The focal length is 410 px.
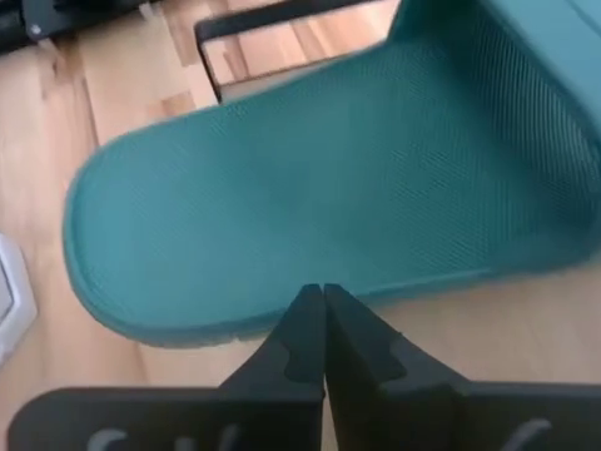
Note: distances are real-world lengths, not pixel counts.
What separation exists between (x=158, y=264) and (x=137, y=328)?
2.0 cm

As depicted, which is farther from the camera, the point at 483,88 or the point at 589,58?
the point at 483,88

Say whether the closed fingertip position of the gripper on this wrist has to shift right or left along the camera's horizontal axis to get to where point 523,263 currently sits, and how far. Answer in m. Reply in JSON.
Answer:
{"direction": "right", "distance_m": 0.057}

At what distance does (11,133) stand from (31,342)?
209 mm

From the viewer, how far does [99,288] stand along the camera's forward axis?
0.121 meters

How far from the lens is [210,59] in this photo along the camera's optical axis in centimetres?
39.3

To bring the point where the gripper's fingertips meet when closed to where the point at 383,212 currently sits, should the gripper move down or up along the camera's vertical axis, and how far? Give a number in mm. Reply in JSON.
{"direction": "up", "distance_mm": 24}

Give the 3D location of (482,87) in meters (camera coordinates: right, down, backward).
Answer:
(0.063, -0.048, -0.143)

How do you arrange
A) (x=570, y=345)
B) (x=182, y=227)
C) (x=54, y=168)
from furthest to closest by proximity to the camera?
1. (x=54, y=168)
2. (x=570, y=345)
3. (x=182, y=227)

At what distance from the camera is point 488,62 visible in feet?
0.463

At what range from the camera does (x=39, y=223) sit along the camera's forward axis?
335 millimetres

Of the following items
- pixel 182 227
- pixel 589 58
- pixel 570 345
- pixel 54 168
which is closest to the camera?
pixel 589 58

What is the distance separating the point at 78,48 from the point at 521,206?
454 mm

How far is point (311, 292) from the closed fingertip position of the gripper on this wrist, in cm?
1.1

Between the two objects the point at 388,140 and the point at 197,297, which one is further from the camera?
the point at 388,140

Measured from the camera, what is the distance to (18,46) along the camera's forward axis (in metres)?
0.419

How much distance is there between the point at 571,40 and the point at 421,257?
0.068 m

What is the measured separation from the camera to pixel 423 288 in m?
0.120

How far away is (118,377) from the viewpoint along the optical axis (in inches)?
10.99

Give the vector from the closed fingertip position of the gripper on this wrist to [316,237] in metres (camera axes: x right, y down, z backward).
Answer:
(-0.002, -0.016, -0.023)

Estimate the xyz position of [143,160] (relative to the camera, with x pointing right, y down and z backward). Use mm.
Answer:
(-56, -23, -142)

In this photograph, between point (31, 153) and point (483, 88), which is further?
point (31, 153)

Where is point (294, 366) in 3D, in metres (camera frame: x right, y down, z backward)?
(-0.001, 0.022, -0.063)

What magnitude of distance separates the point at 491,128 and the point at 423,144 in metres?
0.023

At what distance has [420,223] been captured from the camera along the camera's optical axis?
0.132 meters

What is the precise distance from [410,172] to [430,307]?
168 millimetres

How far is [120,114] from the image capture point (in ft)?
1.231
